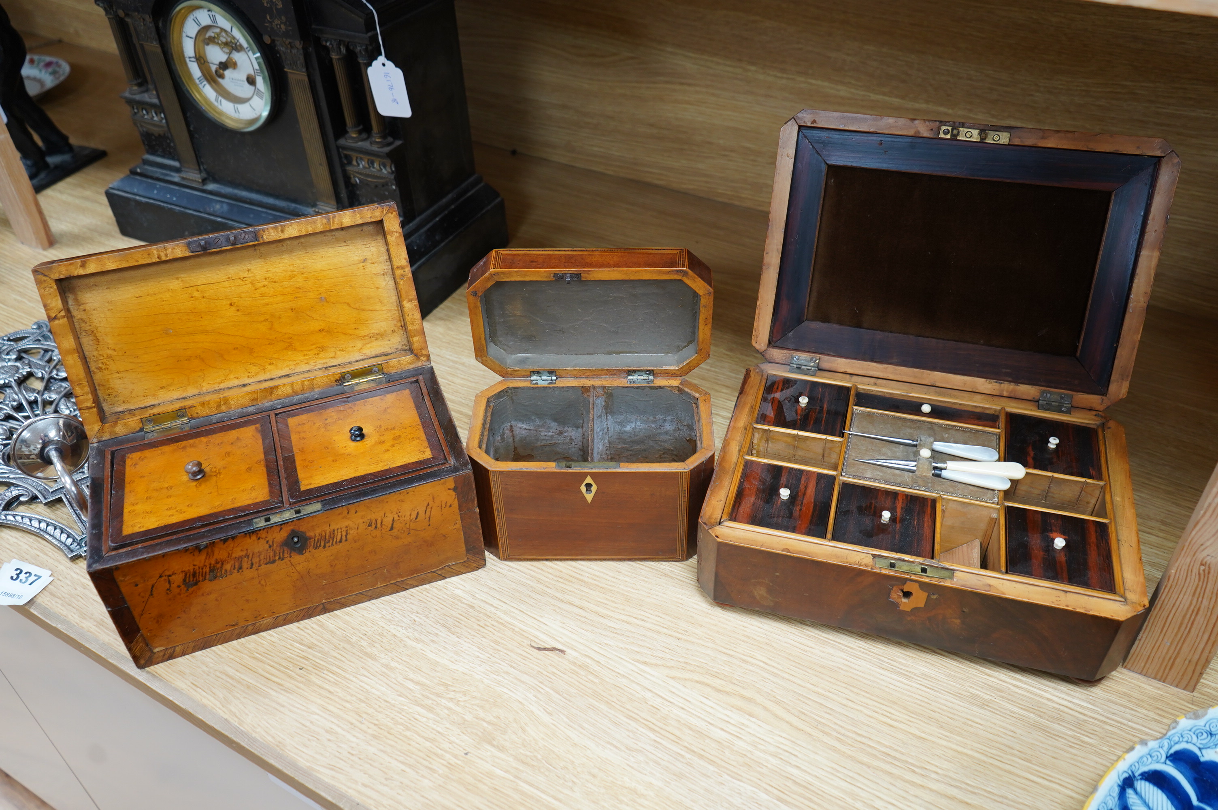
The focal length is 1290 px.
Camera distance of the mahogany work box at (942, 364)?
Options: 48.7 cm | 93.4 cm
93.4 cm
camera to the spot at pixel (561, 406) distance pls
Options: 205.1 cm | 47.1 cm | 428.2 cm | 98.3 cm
98.3 cm
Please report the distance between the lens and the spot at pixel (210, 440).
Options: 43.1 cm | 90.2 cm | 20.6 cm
90.2 cm
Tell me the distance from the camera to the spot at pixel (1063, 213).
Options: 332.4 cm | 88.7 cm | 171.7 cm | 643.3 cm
88.7 cm
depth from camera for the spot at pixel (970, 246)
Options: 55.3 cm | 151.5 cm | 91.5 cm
91.5 cm
